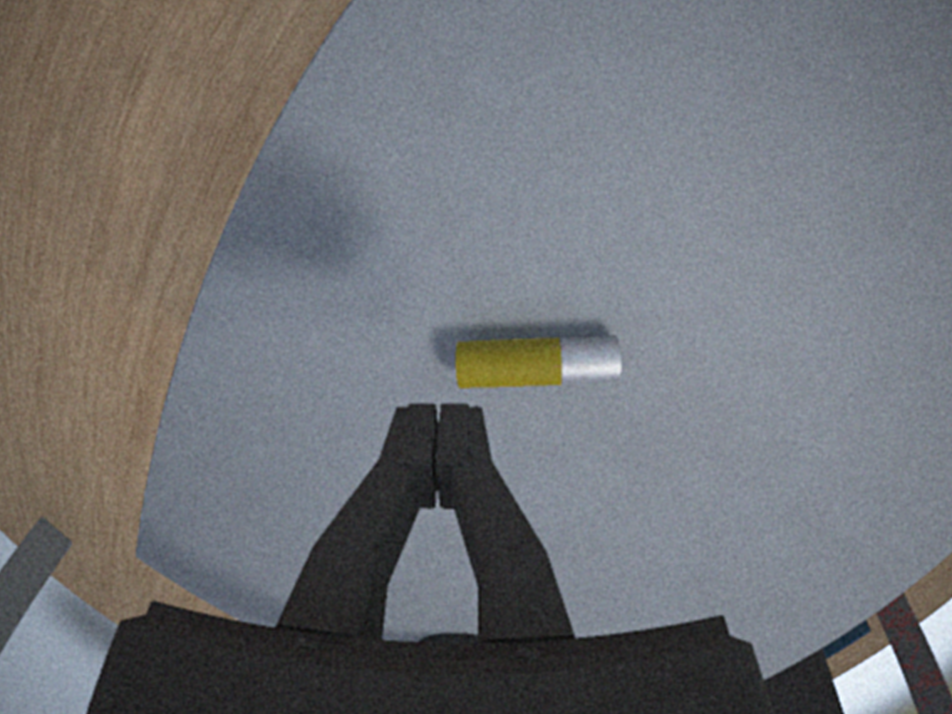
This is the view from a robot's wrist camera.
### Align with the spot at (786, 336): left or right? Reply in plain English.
Right, judging by the image.

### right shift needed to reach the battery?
yes

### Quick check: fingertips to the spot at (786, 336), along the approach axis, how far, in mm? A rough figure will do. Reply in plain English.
72 mm from the fingertips.

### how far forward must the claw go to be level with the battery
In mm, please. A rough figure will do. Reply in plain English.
Close to 62 mm.

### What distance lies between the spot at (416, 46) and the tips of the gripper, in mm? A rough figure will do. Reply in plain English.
It measures 140 mm.

